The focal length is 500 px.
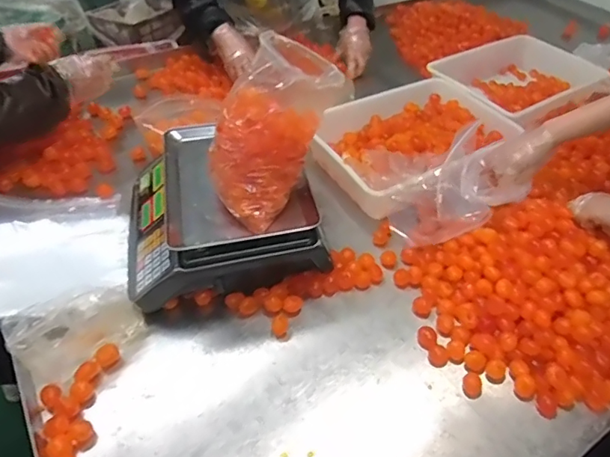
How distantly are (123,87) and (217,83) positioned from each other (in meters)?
0.26

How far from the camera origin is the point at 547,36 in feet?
5.87

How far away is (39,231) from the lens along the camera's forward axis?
888 mm

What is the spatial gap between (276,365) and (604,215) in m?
0.61

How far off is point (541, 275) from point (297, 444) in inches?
17.75

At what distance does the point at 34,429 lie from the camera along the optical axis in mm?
701

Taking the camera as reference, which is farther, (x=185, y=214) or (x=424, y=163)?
(x=424, y=163)

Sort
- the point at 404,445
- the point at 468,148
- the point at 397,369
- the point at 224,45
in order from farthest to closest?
1. the point at 224,45
2. the point at 468,148
3. the point at 397,369
4. the point at 404,445

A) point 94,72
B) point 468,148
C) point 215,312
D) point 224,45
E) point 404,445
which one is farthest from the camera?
point 224,45

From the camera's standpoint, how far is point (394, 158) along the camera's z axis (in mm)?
943

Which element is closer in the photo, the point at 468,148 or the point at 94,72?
the point at 468,148

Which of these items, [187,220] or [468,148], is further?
[468,148]

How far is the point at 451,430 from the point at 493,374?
0.11 m

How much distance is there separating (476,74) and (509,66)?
10.1 cm

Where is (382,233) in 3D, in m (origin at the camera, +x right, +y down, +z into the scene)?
(0.148, 0.010, 0.931)

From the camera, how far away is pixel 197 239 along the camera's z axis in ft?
2.52

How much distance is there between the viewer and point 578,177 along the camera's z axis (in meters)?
1.02

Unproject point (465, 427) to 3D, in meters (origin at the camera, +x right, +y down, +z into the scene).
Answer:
(0.228, 0.281, 0.691)

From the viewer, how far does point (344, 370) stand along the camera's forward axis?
760 millimetres

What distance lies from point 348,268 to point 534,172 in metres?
0.42

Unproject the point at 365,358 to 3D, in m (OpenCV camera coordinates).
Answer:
(0.096, 0.201, 0.772)

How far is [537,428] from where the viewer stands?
68.5 cm

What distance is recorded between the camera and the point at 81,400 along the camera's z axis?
73.6 centimetres
